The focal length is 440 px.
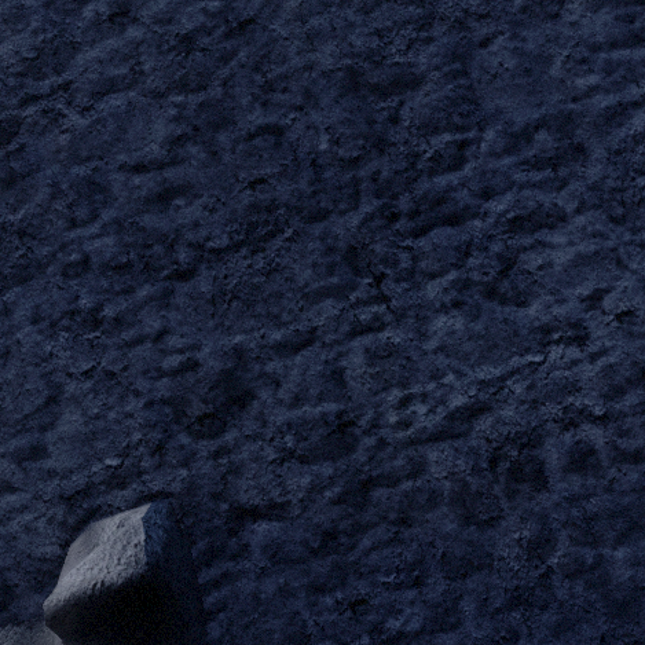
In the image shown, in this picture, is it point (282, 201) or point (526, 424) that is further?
point (526, 424)

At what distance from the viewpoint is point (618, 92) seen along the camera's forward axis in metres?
2.09

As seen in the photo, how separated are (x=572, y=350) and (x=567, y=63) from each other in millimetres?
1320

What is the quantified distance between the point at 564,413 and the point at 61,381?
87.3 inches

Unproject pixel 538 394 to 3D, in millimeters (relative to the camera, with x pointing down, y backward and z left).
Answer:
(299, -2076, -931)

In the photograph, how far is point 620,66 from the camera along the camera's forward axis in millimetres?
2087

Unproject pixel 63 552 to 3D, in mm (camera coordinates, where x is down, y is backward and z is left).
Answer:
(981, -1896, 1124)

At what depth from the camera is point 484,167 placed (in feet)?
6.67

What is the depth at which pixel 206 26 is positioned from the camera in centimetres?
190

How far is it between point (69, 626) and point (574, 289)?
2.36 meters

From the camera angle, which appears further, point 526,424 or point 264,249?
point 526,424

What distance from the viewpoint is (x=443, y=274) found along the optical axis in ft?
6.64

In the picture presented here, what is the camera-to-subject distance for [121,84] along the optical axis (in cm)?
187

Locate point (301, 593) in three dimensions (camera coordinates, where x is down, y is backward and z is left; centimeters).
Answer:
(115, -200, 10)

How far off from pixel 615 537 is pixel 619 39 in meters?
2.24

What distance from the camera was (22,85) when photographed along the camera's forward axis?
5.98 feet

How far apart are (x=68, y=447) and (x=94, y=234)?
0.94 metres

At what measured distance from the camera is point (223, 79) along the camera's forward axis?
6.27 feet

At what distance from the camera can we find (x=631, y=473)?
2.13 m

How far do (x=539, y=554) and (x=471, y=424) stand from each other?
2.03 feet

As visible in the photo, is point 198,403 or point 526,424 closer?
point 198,403
